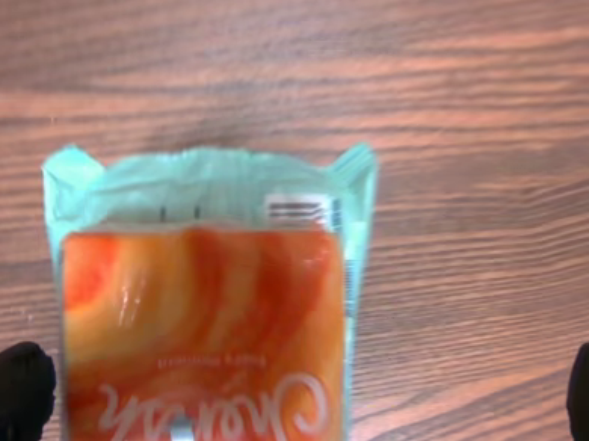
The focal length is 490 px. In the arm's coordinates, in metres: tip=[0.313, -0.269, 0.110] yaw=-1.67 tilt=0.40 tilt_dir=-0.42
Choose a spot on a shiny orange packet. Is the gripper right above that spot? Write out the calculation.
Shiny orange packet: at (204, 307)
Spot straight below the gripper: (297, 371)
Error right in the picture ≈ -0.017 m
Error up in the picture ≈ 0.014 m
Picture right, in the arm's axes = (cos(yaw), sin(yaw)) = (cos(-1.67), sin(-1.67)) = (-0.099, -0.995)
Picture up, in the arm's axes = (-sin(yaw), cos(yaw)) = (0.995, -0.099)
Move = error right × picture right + error up × picture up = -0.017 × (-0.099, -0.995) + 0.014 × (0.995, -0.099) = (0.016, 0.016) m
Target = tip + move = (0.313, -0.269) + (0.016, 0.016) = (0.329, -0.253) m
Length of the move = √(0.016² + 0.016²) = 0.023 m
Lined up (within 0.02 m)? 0.023 ≥ 0.02, so no
